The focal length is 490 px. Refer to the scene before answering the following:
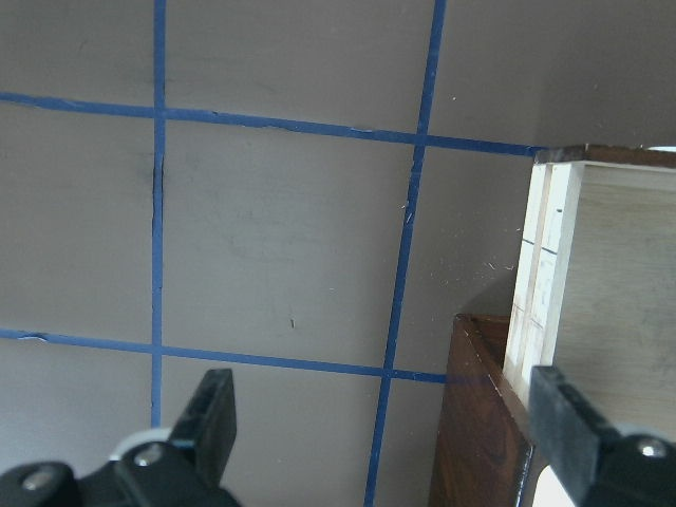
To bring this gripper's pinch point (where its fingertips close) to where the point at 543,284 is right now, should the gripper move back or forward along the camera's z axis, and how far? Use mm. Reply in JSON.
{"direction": "forward", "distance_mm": 158}

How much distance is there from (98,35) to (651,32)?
480 mm

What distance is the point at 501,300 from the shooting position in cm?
48.6

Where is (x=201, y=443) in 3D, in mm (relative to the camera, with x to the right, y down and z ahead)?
(-33, 44, 112)

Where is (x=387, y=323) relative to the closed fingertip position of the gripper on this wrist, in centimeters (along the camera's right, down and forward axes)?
(2.9, 3.3, 33.4)

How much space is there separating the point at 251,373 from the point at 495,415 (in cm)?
25.7

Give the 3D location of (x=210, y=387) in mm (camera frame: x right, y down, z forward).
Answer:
(-36, 36, 131)

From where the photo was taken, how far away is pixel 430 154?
45.2cm

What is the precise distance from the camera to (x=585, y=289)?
358mm

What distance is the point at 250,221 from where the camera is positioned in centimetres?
46.9

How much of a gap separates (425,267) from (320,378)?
0.157 meters

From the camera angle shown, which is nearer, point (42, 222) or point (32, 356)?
point (42, 222)

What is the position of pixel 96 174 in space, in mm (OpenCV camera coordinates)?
(-233, -72, 460)

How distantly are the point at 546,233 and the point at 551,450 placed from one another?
0.215 metres

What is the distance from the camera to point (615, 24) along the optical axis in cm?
42.3

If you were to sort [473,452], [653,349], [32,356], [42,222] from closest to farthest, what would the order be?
[653,349], [473,452], [42,222], [32,356]

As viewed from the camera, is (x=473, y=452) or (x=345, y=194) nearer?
(x=473, y=452)

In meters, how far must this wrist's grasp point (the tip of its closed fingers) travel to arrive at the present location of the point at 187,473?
0.079

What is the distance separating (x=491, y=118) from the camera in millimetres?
443

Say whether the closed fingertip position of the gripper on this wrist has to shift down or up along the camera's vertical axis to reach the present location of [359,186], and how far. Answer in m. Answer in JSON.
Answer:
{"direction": "up", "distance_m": 0.100}

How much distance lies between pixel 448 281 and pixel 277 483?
29.1cm

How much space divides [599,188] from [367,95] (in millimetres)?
208

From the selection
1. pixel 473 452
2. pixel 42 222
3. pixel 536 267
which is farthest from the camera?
pixel 42 222

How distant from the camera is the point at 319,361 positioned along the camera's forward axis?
1.654 feet

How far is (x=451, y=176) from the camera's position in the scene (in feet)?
1.498

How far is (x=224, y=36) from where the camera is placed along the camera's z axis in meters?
0.429

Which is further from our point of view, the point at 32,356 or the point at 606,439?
the point at 32,356
